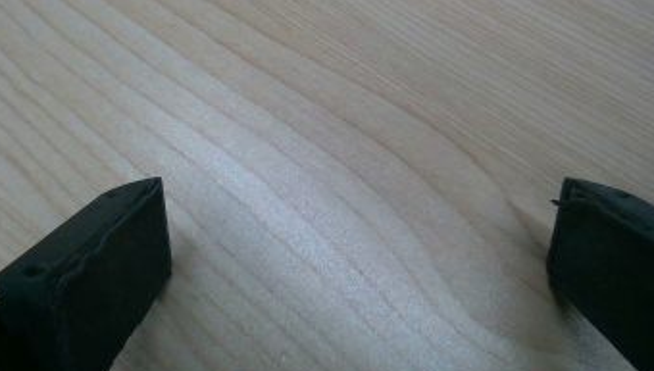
The point at 345,277 — depth (centimeters)? Digits only.
Answer: 9.7
Tell me the distance from the viewpoint to the point at 524,256. (Unit: centimeters) Digits only.
Answer: 10.0
At what distance from the camera does the point at 549,31 appear (centimeters)? Digits only.
Answer: 13.1
So how far is the point at 420,295 from the point at 458,245 (centimeters)? Digits only.
Answer: 1.6
In this picture, how far from the camera is the point at 420,295 (centimeters)? Digits only.
Answer: 9.6
For this image, determine the depth of the point at 439,16. (Unit: centimeters) Digits only.
Answer: 13.3
What's the distance from my viewpoint to the point at 458,245 (centimeters)? Digits only.
Answer: 10.1
From this vantage point, how far off is the point at 220,341 (centimeters)? Digits only.
Answer: 9.1
